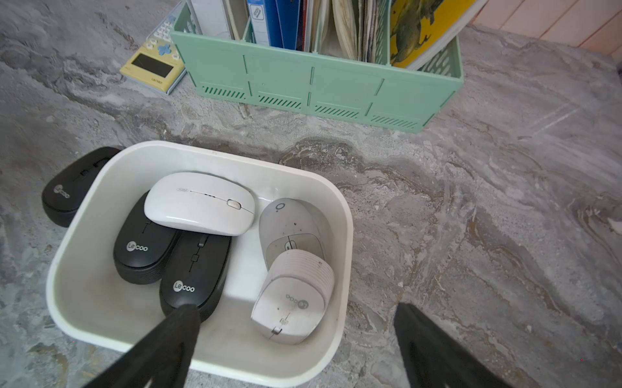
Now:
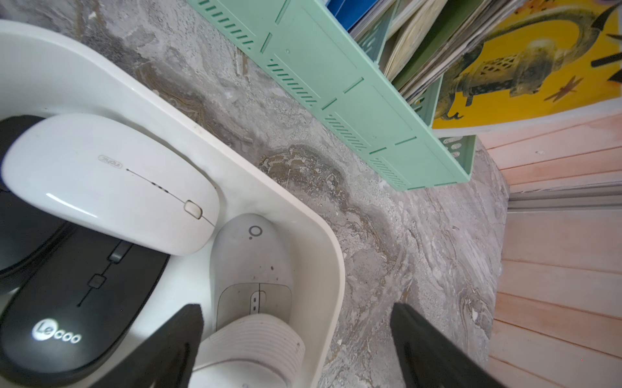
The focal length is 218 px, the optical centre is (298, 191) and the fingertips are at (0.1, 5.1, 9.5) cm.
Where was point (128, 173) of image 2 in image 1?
[191, 193]
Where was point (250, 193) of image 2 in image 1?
[267, 181]
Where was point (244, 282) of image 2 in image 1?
[277, 238]
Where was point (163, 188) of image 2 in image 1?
[212, 195]
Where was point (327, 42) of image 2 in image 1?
[278, 62]
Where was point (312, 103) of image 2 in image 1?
[299, 106]
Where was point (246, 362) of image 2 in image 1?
[281, 278]
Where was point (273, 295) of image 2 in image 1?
[301, 241]
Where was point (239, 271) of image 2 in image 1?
[272, 233]
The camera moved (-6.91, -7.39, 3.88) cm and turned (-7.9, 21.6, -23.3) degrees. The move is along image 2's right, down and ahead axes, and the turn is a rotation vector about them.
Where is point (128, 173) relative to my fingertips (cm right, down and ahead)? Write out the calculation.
Same point in image 1: (191, 193)
Lens distortion: small
Without the rotation = (191, 193) rotated by (7.9, -21.6, 23.3) degrees = (75, 80)
Disparity in y = 80 - 173 = -93 px
Pixels from centre = 80 - 191 = -111 px
Depth = (focal length × move down - pixels from centre × move ahead) / disparity = (218 × (-7.39) - (-111) × 3.88) / (-93) = (-1611.02 - (-430.68)) / (-93) = -1180.34 / (-93) = 12.7 cm
Right of the camera = (x - centre x) × depth / focal length = (128 - 298) × 12.7 / 218 = -9.9 cm
Down from the camera = (y - centre y) × depth / focal length = (173 - 191) × 12.7 / 218 = -1.0 cm
From the fingertips = (right, down, depth) - fingertips = (-9.9, -1.0, 12.7) - (0.1, 5.1, 9.5) = (-10.0, -6.1, 3.2) cm
Between the fingers? no
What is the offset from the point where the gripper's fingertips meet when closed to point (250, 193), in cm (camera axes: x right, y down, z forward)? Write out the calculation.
Same point in image 1: (267, 181)
Lens distortion: small
Without the rotation = (267, 181) rotated by (7.9, -21.6, 23.3) degrees = (189, 116)
Disparity in y = 116 - 193 = -77 px
Pixels from centre = 116 - 191 = -75 px
Depth = (focal length × move down - pixels from centre × move ahead) / disparity = (218 × (-7.39) - (-75) × 3.88) / (-77) = (-1611.02 - (-291)) / (-77) = -1320.02 / (-77) = 17.1 cm
Right of the camera = (x - centre x) × depth / focal length = (250 - 298) × 17.1 / 218 = -3.8 cm
Down from the camera = (y - centre y) × depth / focal length = (193 - 191) × 17.1 / 218 = 0.2 cm
From the fingertips = (right, down, depth) - fingertips = (-3.8, 0.2, 17.1) - (0.1, 5.1, 9.5) = (-3.9, -4.9, 7.6) cm
Between the fingers? no
